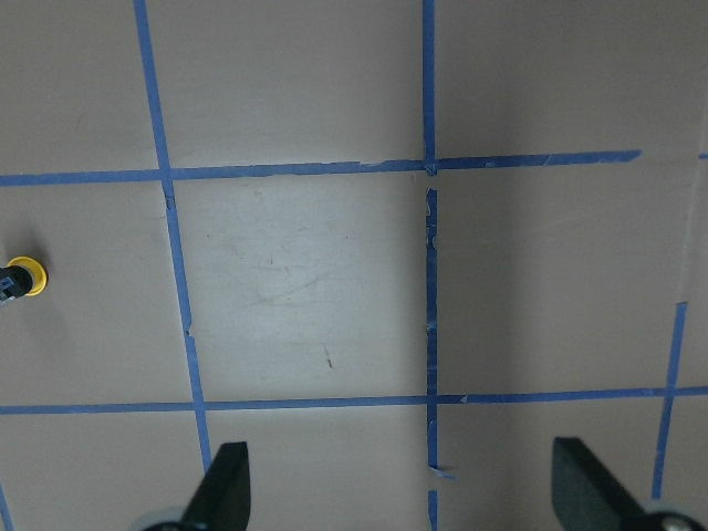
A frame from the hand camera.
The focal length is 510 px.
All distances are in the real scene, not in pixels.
range the spot at x=680, y=297 to the spot at x=624, y=112 ... 18.7 cm
3D distance between the spot at x=316, y=222 and the spot at x=201, y=506 ... 37.7 cm
dist the spot at x=294, y=318 to the spot at x=491, y=173 ... 23.1 cm
range to the spot at x=201, y=506 ... 11.3 cm
depth of the spot at x=624, y=112 ... 44.5 cm
